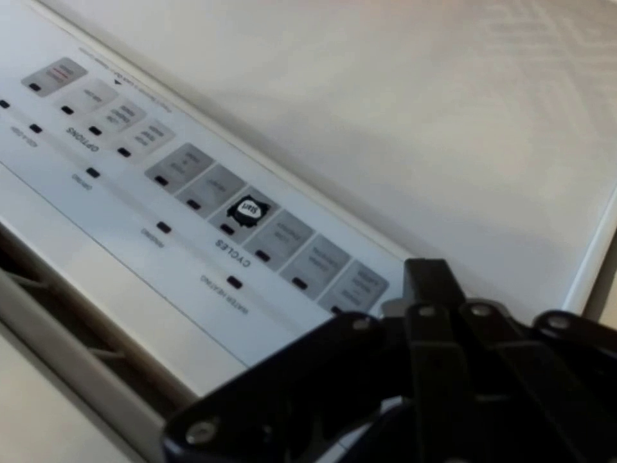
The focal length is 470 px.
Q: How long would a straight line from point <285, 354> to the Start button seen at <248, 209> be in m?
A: 0.094
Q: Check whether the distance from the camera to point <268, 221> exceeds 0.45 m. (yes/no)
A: No.
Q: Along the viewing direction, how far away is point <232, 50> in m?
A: 0.272
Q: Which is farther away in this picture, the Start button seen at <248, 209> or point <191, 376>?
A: Start button seen at <248, 209>
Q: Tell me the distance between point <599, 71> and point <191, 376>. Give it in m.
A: 0.375
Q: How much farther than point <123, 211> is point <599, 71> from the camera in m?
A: 0.168
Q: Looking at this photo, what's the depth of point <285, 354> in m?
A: 0.108
